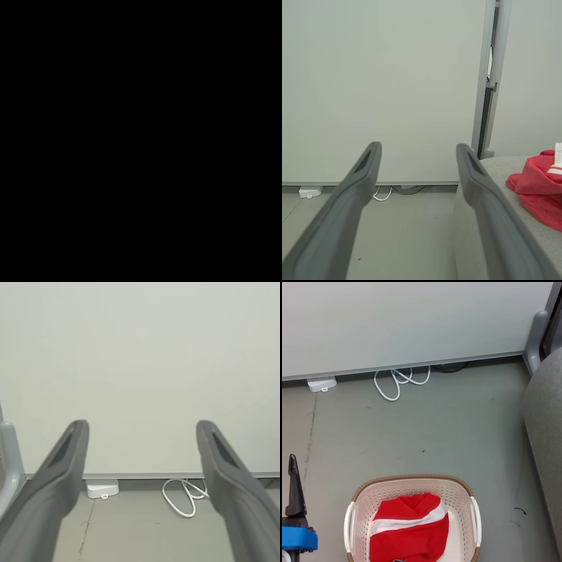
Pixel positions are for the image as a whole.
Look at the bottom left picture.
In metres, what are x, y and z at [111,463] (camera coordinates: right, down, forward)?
(-0.078, 0.115, 0.804)

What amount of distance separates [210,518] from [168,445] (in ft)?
0.74

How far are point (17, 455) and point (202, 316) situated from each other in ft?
1.97

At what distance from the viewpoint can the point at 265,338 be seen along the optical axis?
2.097 ft

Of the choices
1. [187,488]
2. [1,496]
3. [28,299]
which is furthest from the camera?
[187,488]

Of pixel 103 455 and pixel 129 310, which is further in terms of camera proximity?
pixel 103 455

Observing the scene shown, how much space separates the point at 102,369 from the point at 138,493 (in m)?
0.39

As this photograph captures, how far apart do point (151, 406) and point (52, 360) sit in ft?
0.86

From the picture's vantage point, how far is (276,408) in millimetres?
722

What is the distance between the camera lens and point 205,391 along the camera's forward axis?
2.301 ft

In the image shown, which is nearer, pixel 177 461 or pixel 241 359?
pixel 241 359

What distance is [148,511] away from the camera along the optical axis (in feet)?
2.61

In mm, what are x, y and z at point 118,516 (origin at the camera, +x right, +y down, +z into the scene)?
(-55, 256, 782)

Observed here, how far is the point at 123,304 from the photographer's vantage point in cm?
60.8

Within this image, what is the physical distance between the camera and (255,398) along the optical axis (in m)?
0.71

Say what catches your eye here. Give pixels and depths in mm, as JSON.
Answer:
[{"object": "white panel", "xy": [186, 324], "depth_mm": 626}]

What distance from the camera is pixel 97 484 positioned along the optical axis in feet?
2.78

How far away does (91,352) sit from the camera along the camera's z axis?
0.66 meters
